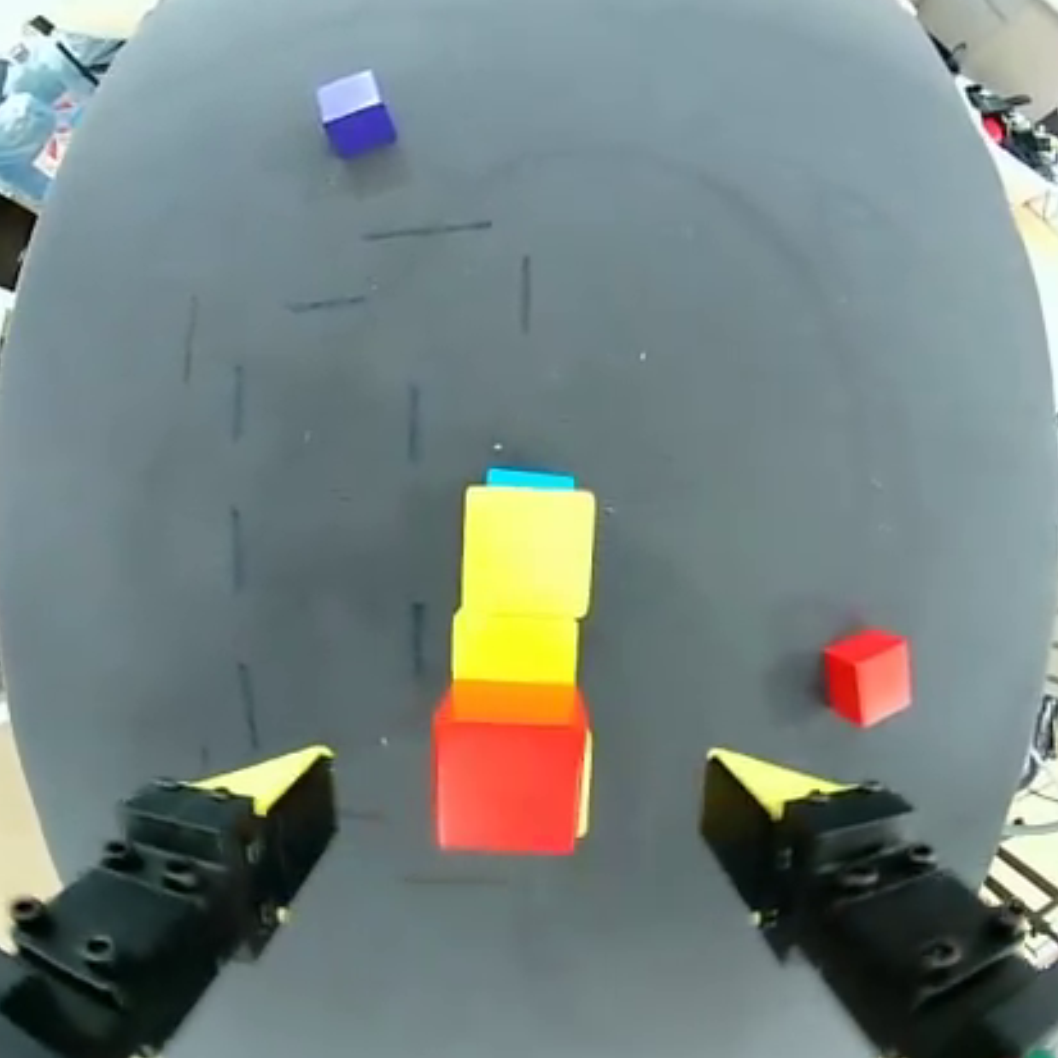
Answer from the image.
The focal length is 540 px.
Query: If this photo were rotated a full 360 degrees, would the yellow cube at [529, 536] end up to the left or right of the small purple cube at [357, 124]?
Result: right
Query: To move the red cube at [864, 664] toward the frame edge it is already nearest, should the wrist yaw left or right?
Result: left
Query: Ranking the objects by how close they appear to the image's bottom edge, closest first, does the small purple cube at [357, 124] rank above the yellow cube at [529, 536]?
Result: no
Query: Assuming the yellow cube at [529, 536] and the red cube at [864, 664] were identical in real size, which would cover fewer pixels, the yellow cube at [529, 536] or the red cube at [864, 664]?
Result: the red cube
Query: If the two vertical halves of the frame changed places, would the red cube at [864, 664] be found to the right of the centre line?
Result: no
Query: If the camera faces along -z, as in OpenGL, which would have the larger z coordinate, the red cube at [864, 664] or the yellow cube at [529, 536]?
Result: the yellow cube
